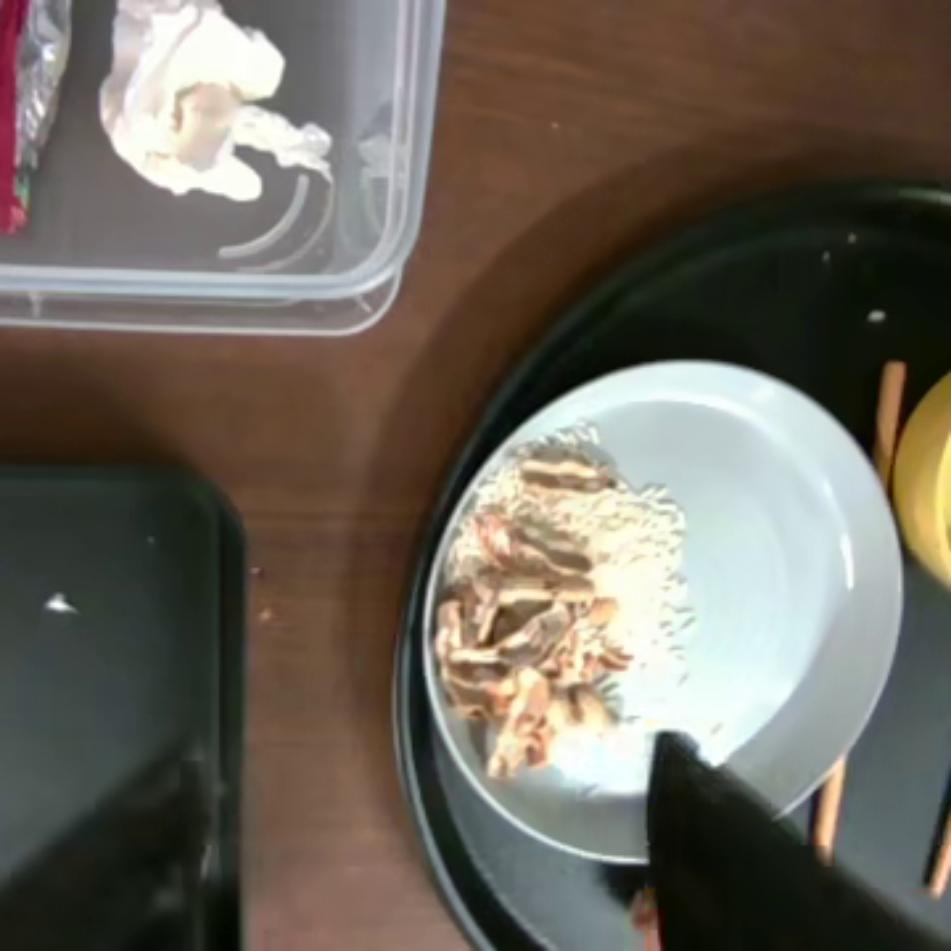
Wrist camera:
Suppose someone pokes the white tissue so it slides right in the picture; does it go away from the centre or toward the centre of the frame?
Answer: toward the centre
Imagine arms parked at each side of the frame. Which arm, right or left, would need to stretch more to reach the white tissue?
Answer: right
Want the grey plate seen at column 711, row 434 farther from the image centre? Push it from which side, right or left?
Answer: left
